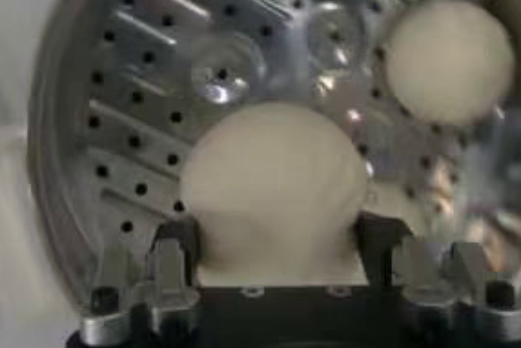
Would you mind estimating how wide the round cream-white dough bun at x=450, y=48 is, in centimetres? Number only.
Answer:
7.4
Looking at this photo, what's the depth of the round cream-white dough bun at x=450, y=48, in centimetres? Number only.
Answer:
34.2
